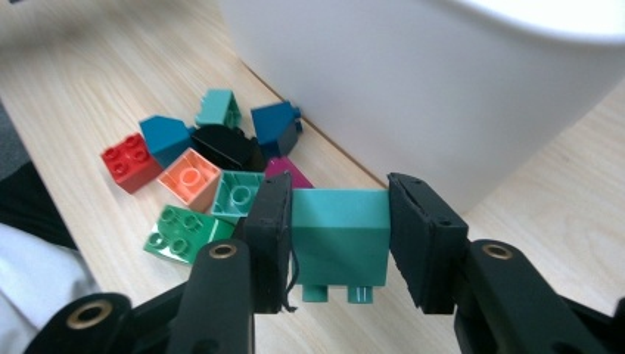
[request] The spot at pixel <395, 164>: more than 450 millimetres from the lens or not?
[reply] No
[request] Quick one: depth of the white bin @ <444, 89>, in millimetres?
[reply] About 121 millimetres from the camera.
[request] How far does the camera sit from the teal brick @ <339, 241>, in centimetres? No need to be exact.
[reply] Around 9 centimetres.
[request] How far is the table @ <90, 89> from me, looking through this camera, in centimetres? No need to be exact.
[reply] Close to 29 centimetres.
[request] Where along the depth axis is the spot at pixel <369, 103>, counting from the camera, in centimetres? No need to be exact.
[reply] I'd say 17 centimetres.
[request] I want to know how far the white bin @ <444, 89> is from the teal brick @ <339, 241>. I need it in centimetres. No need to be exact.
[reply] Roughly 7 centimetres in a straight line.
